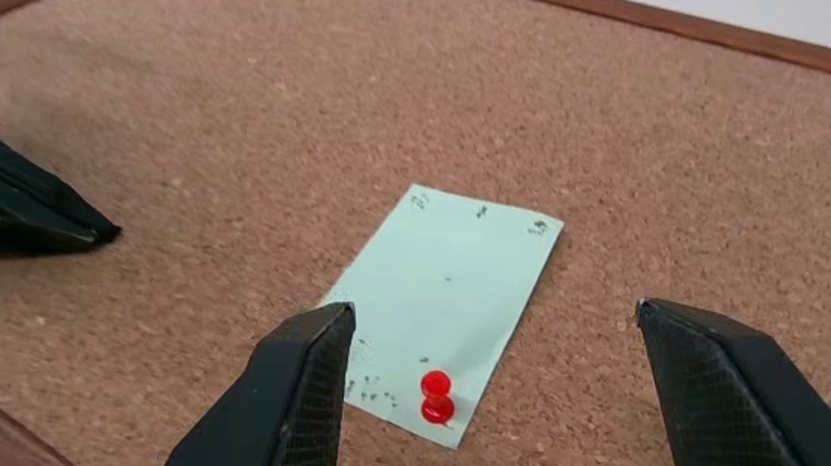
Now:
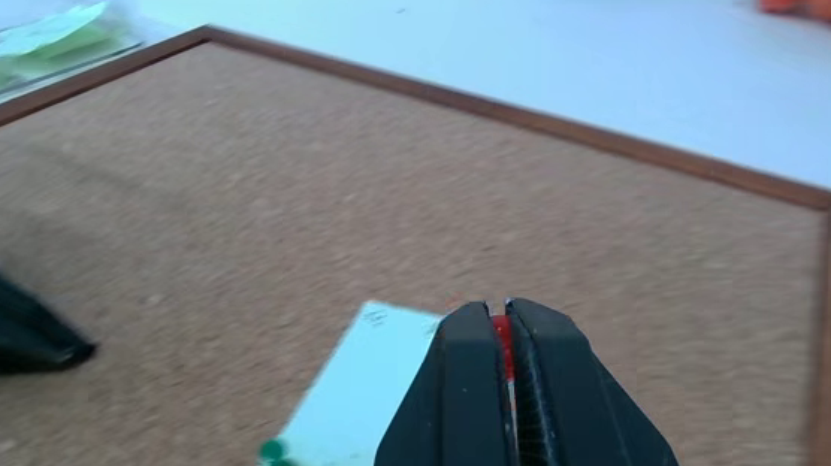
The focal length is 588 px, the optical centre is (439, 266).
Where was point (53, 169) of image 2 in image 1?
[62, 57]
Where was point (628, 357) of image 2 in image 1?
[670, 234]
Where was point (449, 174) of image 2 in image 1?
[476, 53]
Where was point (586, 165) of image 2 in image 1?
[624, 42]
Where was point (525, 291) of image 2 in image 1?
[560, 170]
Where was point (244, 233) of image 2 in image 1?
[263, 116]
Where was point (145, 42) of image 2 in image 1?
out of view
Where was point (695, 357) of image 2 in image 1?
[741, 234]
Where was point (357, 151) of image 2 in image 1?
[379, 32]
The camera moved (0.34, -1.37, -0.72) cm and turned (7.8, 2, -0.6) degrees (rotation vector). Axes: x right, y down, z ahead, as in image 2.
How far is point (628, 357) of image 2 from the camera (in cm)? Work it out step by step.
Match in image 1: (670, 234)
Lens distortion: small
Corrected for the turn = (670, 234) rotated by (-7.8, -2, 0.6) degrees = (647, 316)
Shift in y = 316 − 357 = -41 px
Pixels from centre = 316 − 266 = 50 px
Depth = (focal length × move down − pixels from centre × move ahead) ÷ shift = (588 × (-1.37) − 50 × (-0.72)) ÷ (-41) = (-805.56 − (-36)) ÷ (-41) = -769.56 ÷ (-41) = 18.8 cm
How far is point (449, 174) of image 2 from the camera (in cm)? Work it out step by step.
Match in image 1: (476, 53)
Lens distortion: small
Corrected for the turn = (476, 53) rotated by (-7.8, -2, 0.6) degrees = (456, 140)
Shift in y = 140 − 174 = -34 px
Pixels from centre = 140 − 266 = -126 px
Depth = (focal length × move down − pixels from centre × move ahead) ÷ shift = (588 × (-1.37) − (-126) × (-0.72)) ÷ (-34) = (-805.56 − 90.72) ÷ (-34) = -896.28 ÷ (-34) = 26.4 cm
